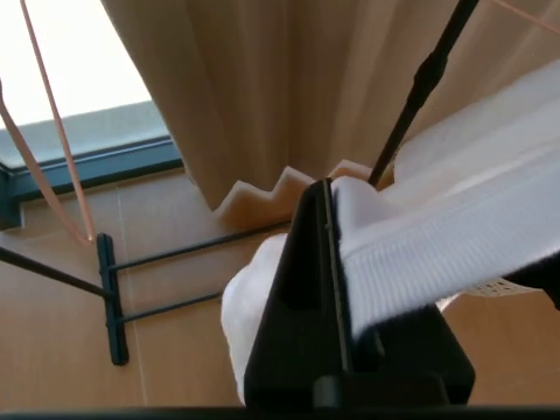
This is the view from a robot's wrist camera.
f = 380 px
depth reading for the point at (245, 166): 118.5cm
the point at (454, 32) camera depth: 46.1cm
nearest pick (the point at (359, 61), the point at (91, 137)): The point at (359, 61)
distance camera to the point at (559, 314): 121.9cm
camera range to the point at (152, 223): 132.1cm
